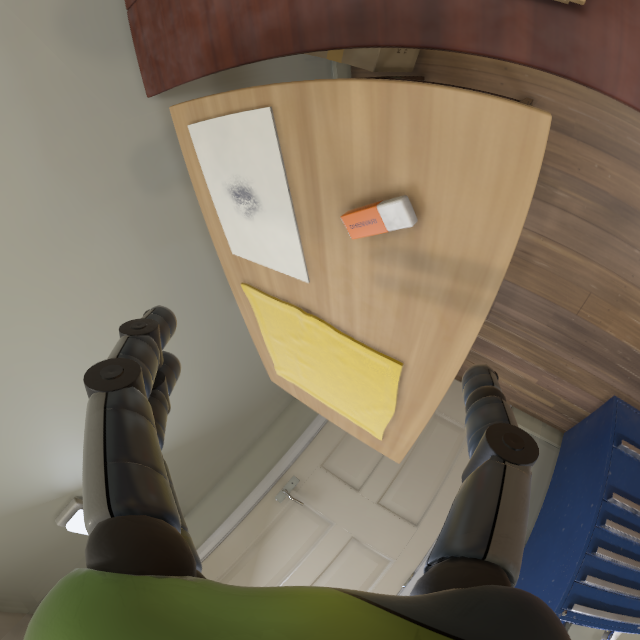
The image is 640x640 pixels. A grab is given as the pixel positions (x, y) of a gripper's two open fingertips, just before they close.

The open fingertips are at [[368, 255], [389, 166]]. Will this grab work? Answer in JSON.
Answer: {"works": true}

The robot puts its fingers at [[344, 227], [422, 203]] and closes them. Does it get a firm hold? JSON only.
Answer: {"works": true}

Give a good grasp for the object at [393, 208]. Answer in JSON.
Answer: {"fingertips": [[367, 190], [390, 240]]}

